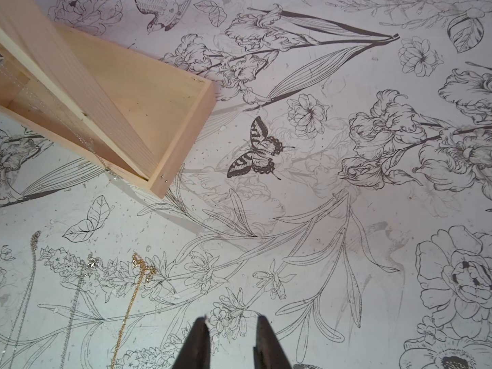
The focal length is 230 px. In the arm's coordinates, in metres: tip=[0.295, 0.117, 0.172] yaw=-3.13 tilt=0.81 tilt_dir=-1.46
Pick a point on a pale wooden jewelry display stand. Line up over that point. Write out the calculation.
Pale wooden jewelry display stand: pixel (134, 105)
Spot straight below the gripper: (246, 304)
Gap right in the picture ≈ -0.158 m
Gap up in the picture ≈ 0.248 m
Picture right, in the arm's axes = (cos(yaw), sin(yaw)) = (cos(-3.13), sin(-3.13)) = (-1.000, -0.012)
Picture up, in the arm's axes = (-sin(yaw), cos(yaw)) = (0.012, -1.000)
Move = gap right × picture right + gap up × picture up = -0.158 × (-1.000, -0.012) + 0.248 × (0.012, -1.000) = (0.161, -0.246) m
Goal = tip + move = (0.295, 0.117) + (0.161, -0.246) = (0.456, -0.129) m
Length of the move = √(0.161² + (-0.246)²) = 0.294 m
Lined up already (within 0.02 m)? 0.294 ≥ 0.02, so no
